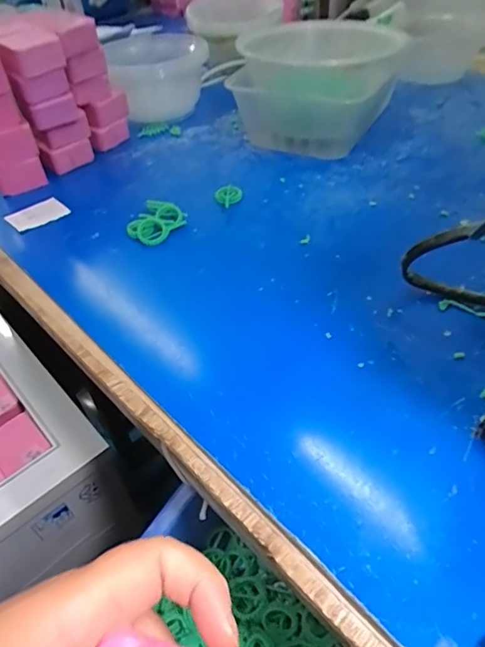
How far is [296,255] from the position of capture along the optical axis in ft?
1.227

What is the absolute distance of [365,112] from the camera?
1.520 ft

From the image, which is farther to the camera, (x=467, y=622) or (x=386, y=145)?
(x=386, y=145)

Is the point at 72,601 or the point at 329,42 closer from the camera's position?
the point at 72,601

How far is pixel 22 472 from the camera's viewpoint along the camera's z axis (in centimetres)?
42.4

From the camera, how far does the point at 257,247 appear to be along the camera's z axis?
1.257 ft

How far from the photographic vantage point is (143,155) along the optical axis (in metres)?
0.518

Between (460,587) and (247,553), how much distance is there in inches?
6.49

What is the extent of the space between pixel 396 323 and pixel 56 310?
0.780 feet

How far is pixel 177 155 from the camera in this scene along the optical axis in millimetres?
516

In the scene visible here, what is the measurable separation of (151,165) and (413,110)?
306 mm

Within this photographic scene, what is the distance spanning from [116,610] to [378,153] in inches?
18.22

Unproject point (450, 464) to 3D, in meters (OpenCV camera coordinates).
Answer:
(0.106, 0.071, 0.241)

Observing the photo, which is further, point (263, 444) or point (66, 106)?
point (66, 106)

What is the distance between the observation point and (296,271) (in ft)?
1.176

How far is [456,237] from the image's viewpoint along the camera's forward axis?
27.7 centimetres

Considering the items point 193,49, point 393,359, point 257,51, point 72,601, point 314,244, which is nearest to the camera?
point 72,601

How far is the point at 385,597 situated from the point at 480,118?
51.6 cm

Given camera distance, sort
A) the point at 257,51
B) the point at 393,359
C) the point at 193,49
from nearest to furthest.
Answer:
the point at 393,359 → the point at 257,51 → the point at 193,49

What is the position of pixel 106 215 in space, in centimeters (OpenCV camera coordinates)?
(-12.4, -9.9, 43.5)

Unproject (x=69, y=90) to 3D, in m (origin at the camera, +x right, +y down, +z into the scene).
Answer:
(-0.168, -0.227, 0.463)

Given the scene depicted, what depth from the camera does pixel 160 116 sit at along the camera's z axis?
1.848 ft

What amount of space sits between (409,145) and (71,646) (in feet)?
1.663
